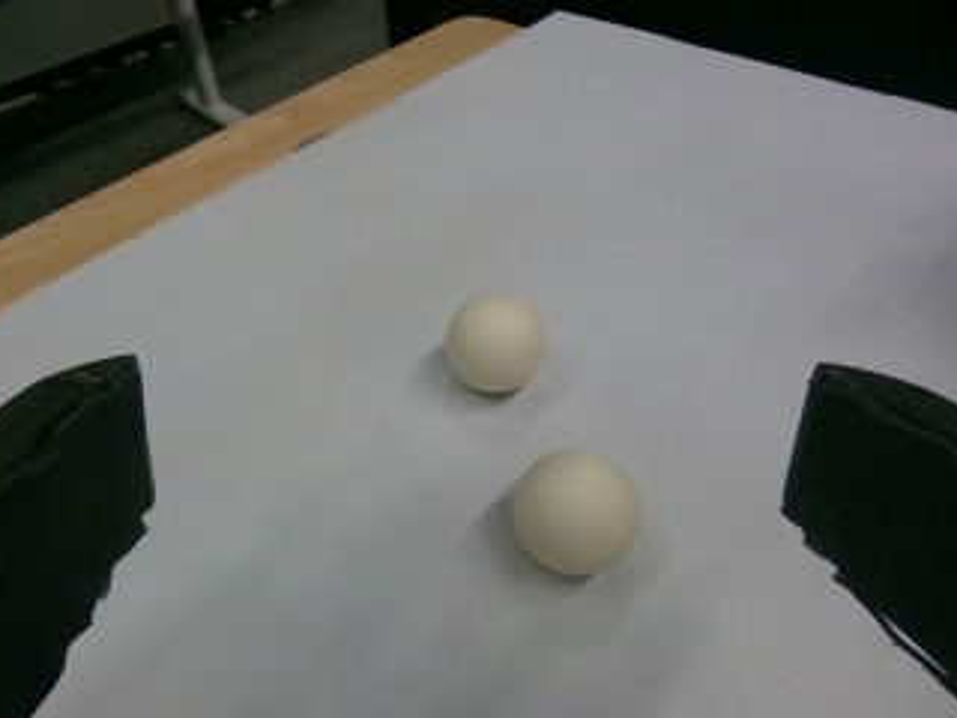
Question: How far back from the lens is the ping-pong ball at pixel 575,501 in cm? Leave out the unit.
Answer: 19.4

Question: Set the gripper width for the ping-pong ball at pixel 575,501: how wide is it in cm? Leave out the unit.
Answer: 3.8

